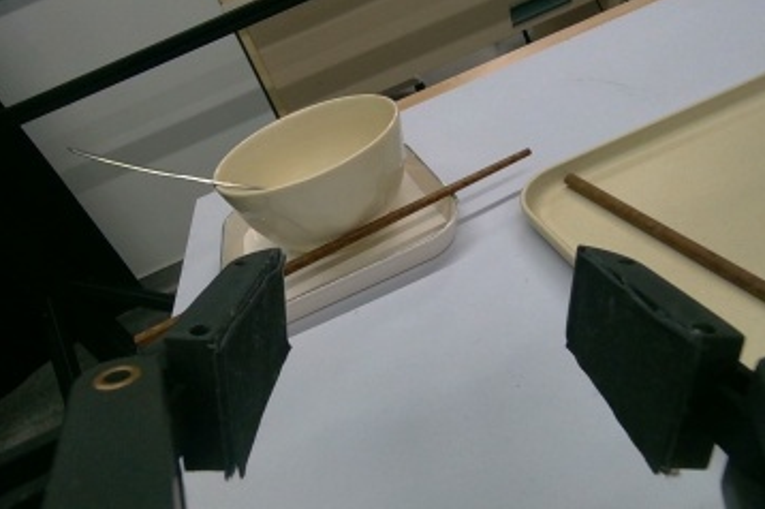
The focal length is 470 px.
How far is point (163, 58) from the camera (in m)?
0.996
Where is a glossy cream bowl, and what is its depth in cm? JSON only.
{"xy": [308, 142], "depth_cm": 33.7}
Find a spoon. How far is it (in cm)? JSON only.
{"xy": [214, 182], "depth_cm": 27.1}
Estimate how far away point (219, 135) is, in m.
1.399
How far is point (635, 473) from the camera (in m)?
0.146
